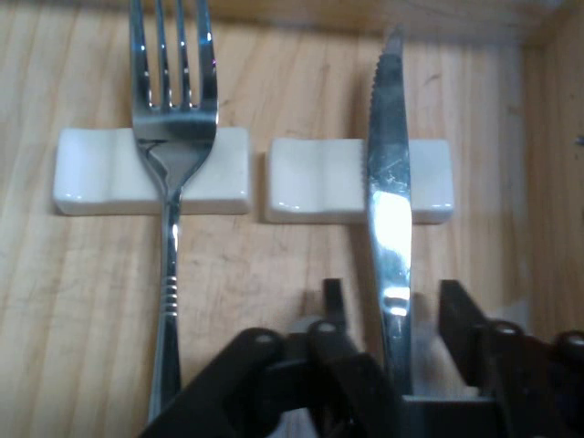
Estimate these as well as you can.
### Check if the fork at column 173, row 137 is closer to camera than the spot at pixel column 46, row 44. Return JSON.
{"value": true}

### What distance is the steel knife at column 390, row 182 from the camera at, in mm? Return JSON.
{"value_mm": 215}

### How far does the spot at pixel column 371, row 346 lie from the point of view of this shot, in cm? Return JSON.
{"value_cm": 21.6}

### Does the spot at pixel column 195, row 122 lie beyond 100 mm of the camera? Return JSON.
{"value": true}

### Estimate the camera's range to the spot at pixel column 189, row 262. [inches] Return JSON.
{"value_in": 8.7}

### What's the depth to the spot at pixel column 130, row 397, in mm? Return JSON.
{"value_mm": 207}

